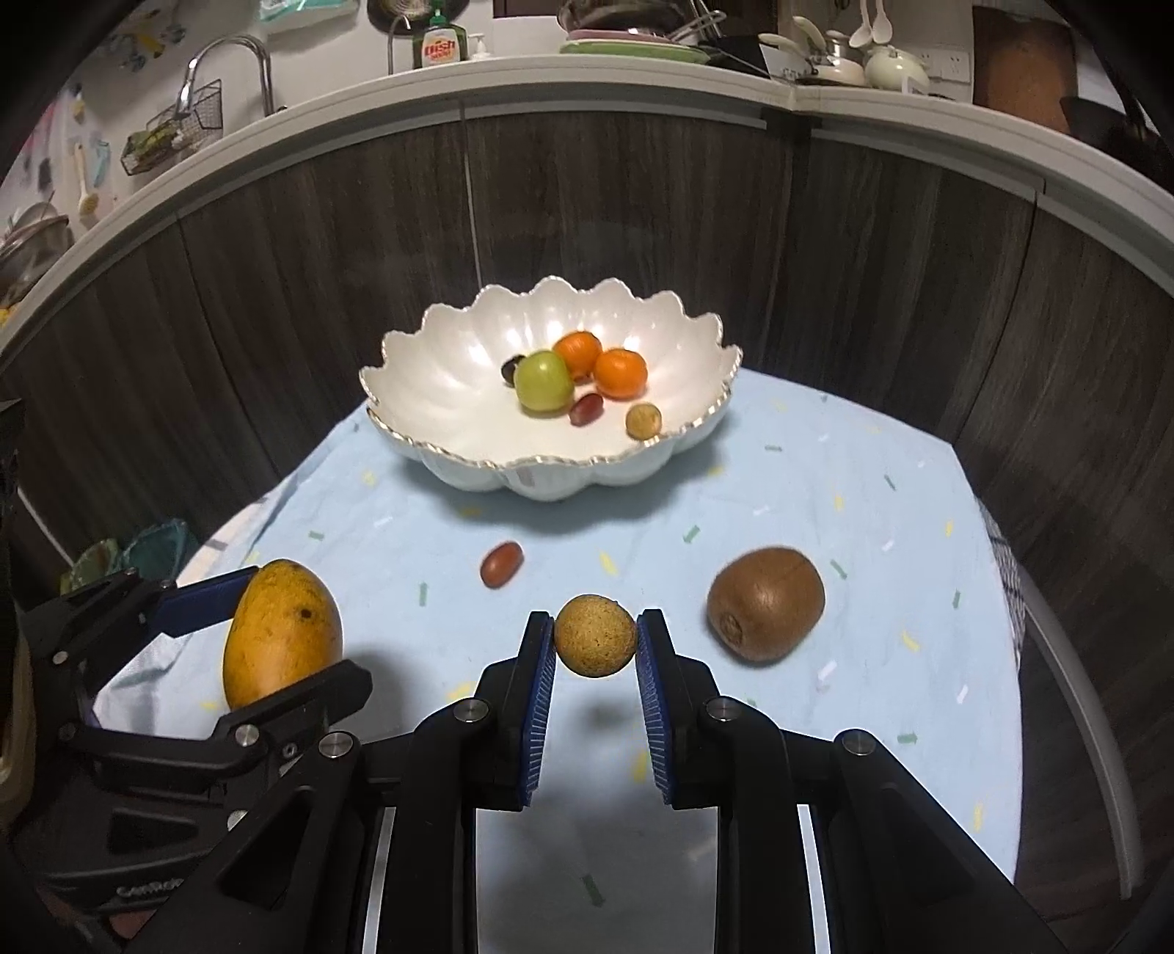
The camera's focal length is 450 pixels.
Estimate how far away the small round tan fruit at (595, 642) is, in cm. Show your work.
True size ≈ 2.2 cm
Opposite edges: (595, 594), (595, 678)
Apparent size = 678 − 594 = 84 px
Distance from the camera = focal length × true size / apparent size = 450 × 2.2 / 84 = 11.8 cm
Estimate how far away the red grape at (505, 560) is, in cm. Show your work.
True size ≈ 3.0 cm
Opposite edges: (483, 583), (520, 546)
Apparent size = √((520 − 483)² + (583 − 546)²) = 52 px
Distance from the camera = focal length × true size / apparent size = 450 × 3.0 / 52 = 26.0 cm
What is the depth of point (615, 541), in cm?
27.4
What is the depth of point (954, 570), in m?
0.237
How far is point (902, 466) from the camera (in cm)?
31.5
